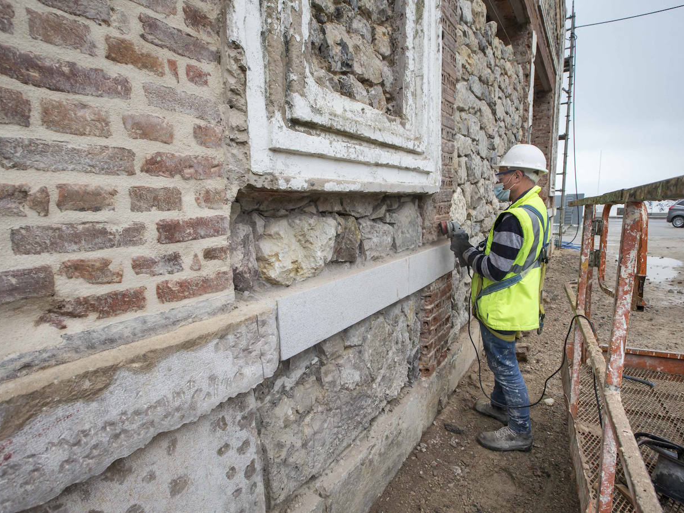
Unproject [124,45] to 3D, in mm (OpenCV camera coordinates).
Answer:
(-563, -546, 947)

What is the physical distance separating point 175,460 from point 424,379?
2102mm

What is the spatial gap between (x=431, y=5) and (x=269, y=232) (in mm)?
2023

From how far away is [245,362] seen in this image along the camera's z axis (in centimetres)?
127

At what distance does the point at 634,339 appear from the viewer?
467 centimetres

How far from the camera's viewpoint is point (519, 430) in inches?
108

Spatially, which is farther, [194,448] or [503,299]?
[503,299]

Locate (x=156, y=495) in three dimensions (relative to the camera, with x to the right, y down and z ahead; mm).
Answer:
(-545, 702, 1077)

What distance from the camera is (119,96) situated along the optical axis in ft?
3.10

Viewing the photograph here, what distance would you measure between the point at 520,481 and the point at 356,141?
2395 mm

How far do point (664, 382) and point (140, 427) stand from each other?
345cm

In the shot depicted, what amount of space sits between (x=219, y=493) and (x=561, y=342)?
15.1 ft

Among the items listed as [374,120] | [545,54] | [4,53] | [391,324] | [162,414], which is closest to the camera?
[4,53]

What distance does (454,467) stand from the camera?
256cm

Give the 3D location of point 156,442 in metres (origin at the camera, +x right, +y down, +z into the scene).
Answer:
(-0.54, 0.54, 1.06)

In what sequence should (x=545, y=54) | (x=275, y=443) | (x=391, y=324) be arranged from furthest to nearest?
(x=545, y=54), (x=391, y=324), (x=275, y=443)

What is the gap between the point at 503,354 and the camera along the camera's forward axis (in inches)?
107

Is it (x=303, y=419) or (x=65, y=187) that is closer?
(x=65, y=187)

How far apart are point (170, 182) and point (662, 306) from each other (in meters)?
7.54

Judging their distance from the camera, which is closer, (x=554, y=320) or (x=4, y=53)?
(x=4, y=53)

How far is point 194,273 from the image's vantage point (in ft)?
3.78

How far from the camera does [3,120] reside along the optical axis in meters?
0.77

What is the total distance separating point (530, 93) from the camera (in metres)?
6.33
